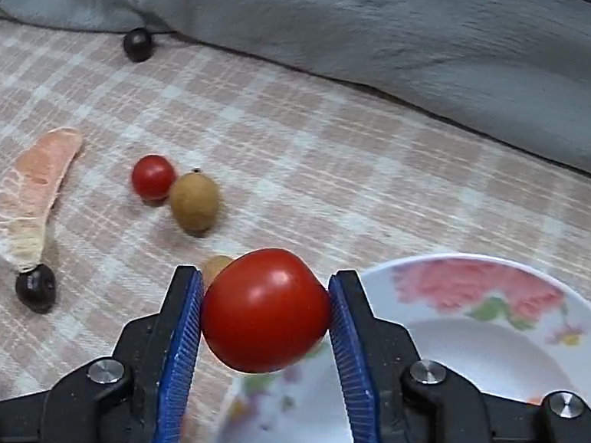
[request] The red tomato at (267, 306) less wide than 2.1 centimetres? Answer yes or no.
[reply] no
[request] Need the farther of the red tomato at (267, 306) and the pomelo segment from the camera.
[reply] the pomelo segment
